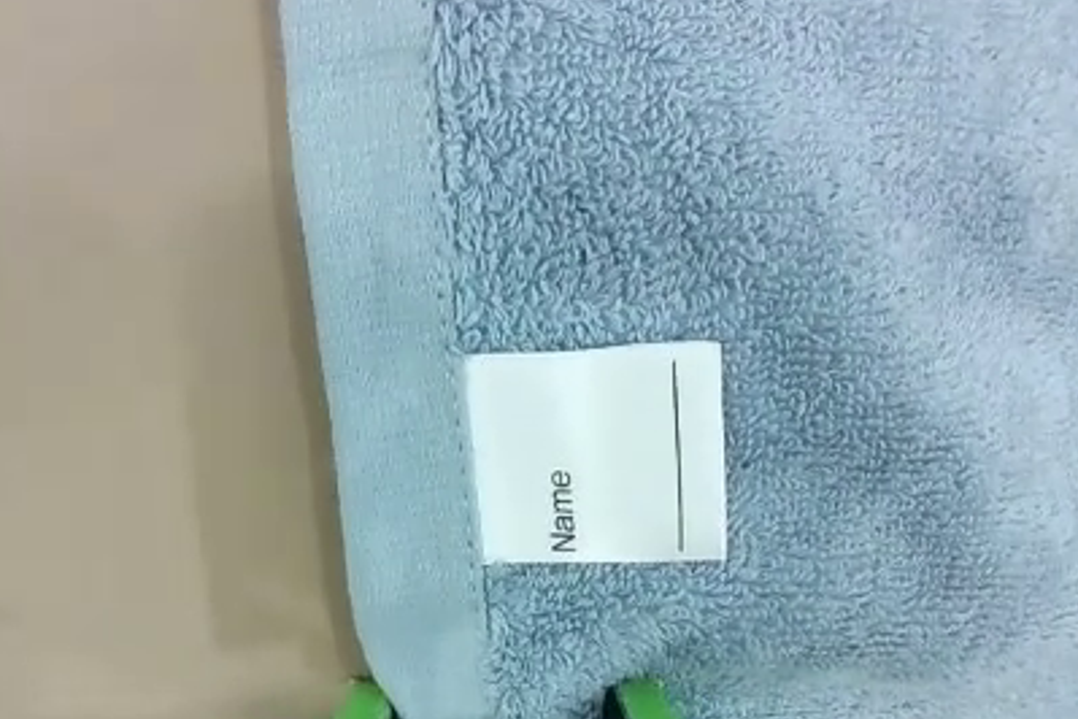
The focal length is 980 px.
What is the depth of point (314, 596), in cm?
14.3
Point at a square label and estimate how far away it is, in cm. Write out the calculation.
Position in the image: (595, 452)
Edges: (470, 457), (721, 451)
Size in pixels = sqrt((721 - 470)**2 + (457 - 451)**2) = 251 px
Real size ~ 3.5 cm
Depth = focal length * real size / size in pixels = 980 * 3.5 / 251 = 13.7 cm
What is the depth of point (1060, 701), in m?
0.156
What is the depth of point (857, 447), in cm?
13.4
